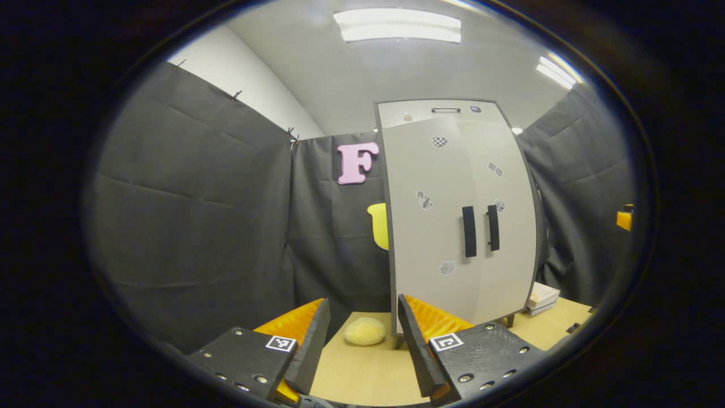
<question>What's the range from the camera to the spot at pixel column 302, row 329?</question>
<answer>approx. 7.5 cm</answer>
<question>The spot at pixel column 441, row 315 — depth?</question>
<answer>approx. 9.1 cm</answer>
